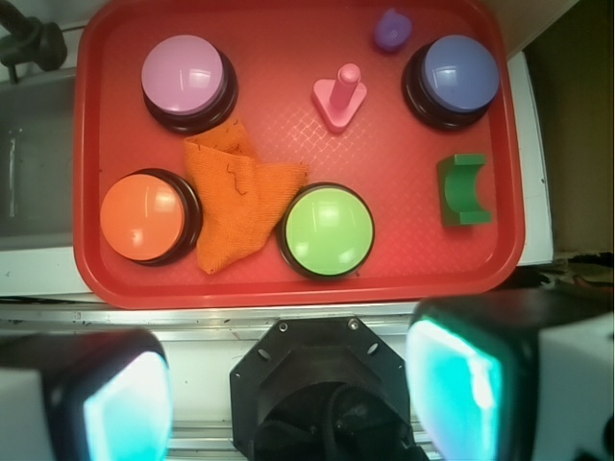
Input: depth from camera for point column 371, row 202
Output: 28.8cm
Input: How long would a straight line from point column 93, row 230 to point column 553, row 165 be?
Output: 44.6cm
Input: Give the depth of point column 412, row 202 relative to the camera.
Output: 28.8cm
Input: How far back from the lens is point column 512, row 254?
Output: 27.6cm
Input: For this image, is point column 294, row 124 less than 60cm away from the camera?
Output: yes
